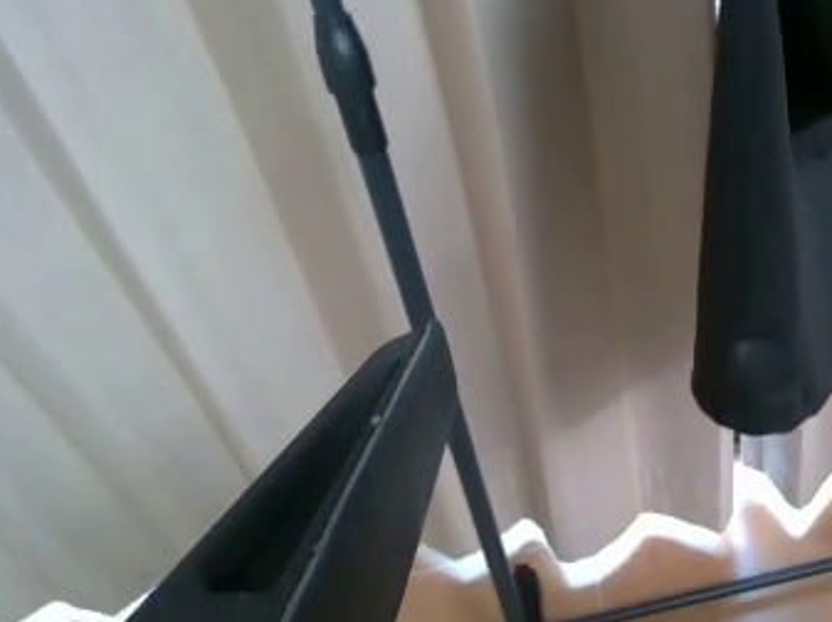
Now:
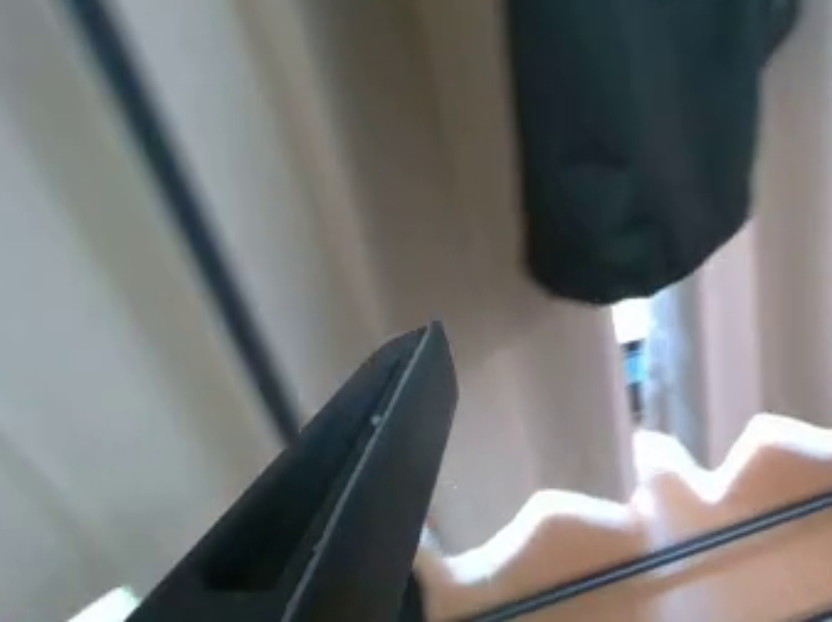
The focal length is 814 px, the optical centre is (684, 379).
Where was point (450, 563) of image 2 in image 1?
[564, 569]
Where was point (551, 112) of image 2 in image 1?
[718, 298]
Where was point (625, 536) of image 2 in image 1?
[717, 561]
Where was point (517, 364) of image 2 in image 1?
[639, 401]
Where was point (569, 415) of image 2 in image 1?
[678, 452]
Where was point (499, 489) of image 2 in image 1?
[611, 508]
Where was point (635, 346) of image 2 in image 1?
hidden
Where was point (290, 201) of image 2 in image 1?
[472, 270]
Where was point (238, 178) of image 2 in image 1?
[435, 251]
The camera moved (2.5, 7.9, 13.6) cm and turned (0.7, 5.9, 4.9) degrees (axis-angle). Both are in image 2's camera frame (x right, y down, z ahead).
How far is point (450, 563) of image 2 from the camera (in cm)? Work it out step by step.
In image 1: (564, 569)
Lens distortion: small
With the camera's turn undone = (564, 569) rotated by (-0.7, -5.9, -4.9) degrees = (494, 597)
Parallax in x = 494 - 450 = 44 px
Pixels from centre = 494 - 684 = -190 px
Depth = (focal length * move right - pixels from centre * move ahead) / parallax = (814 * 2.5 - (-190) * 13.6) / 44 = (2035 - (-2584)) / 44 = 4619 / 44 = 105.0 cm
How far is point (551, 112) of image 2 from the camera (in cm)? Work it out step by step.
In image 1: (718, 298)
Lens distortion: small
With the camera's turn undone = (718, 298) rotated by (-0.7, -5.9, -4.9) degrees = (628, 309)
Parallax in y = 309 - 112 = 197 px
Pixels from centre = 309 - 379 = -70 px
Depth = (focal length * move down - pixels from centre * move ahead) / parallax = (814 * 7.9 - (-70) * 13.6) / 197 = (6430.6 - (-952)) / 197 = 7382.6 / 197 = 37.5 cm
